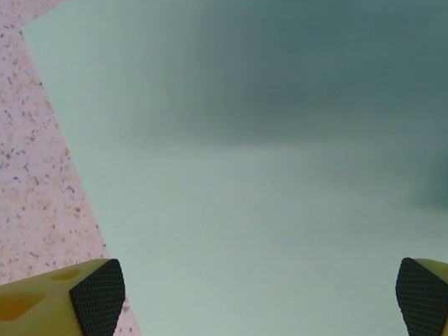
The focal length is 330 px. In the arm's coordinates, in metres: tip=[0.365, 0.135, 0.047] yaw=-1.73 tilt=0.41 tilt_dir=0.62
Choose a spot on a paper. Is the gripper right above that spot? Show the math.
Paper: pixel (250, 182)
Going straight down, the gripper lands at: (288, 225)
Gap right in the picture ≈ -0.015 m
Gap up in the picture ≈ 0.017 m
Picture right, in the arm's axes = (cos(yaw), sin(yaw)) = (cos(-1.73), sin(-1.73)) = (-0.159, -0.987)
Picture up, in the arm's axes = (-sin(yaw), cos(yaw)) = (0.987, -0.159)
Move = gap right * picture right + gap up * picture up = -0.015 * (-0.159, -0.987) + 0.017 * (0.987, -0.159) = (0.019, 0.012) m
New position = tip + move = (0.365, 0.135) + (0.019, 0.012) = (0.384, 0.147) m
Distance to move = sqrt(0.019^2 + 0.012^2) = 0.022 m
Lined up (within 0.02 m)? 0.022 >= 0.02, so no
